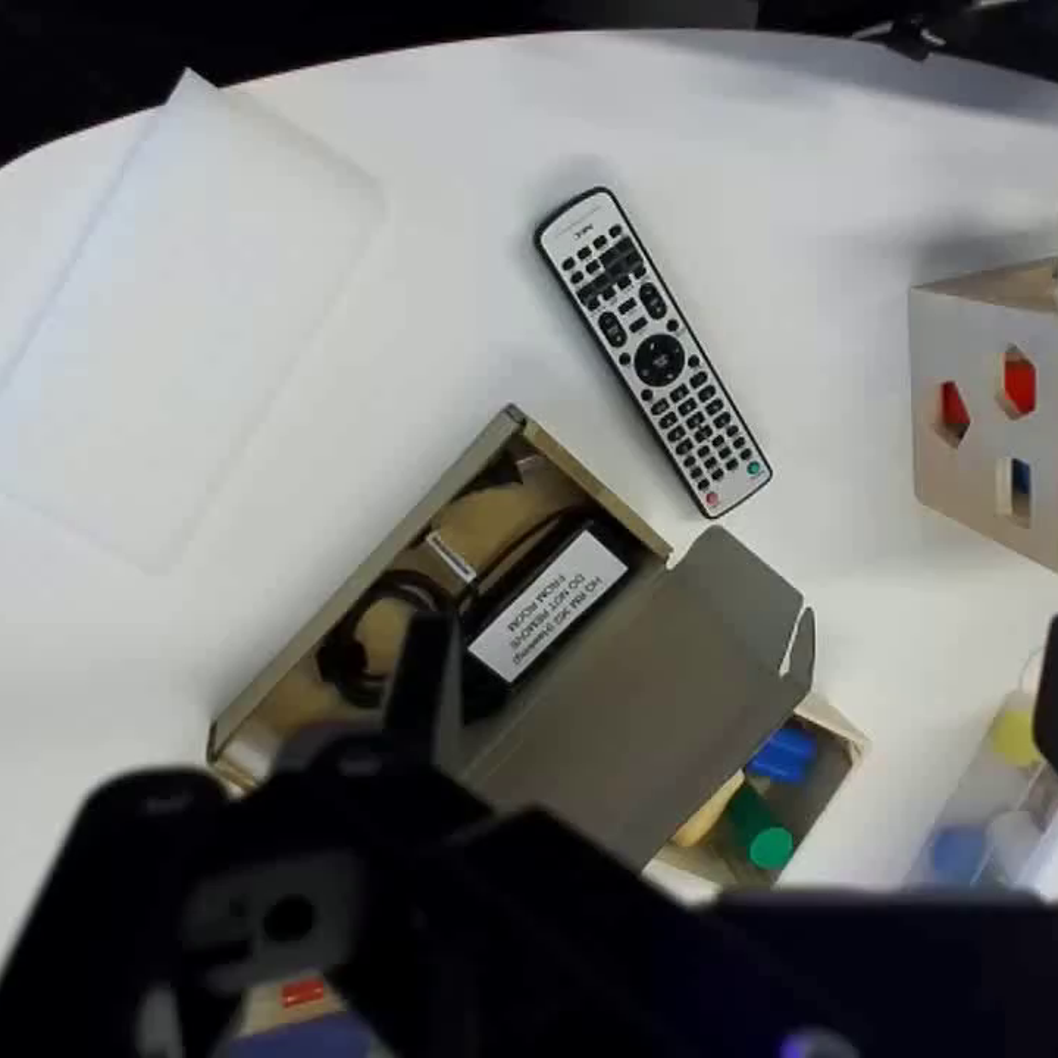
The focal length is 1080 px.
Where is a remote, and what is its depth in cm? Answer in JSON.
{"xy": [589, 247], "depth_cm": 58.0}
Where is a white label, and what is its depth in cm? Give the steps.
Location: (584, 570)
Edges: (488, 666), (607, 548)
Apparent size = sqrt((607 - 488)^2 + (666 - 548)^2) = 168 px
Real size: about 9.8 cm
Depth = focal length * real size / apparent size = 1080 * 9.8 / 168 = 63.0 cm
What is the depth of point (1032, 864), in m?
0.701
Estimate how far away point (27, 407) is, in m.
0.551
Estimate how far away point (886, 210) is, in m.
0.636
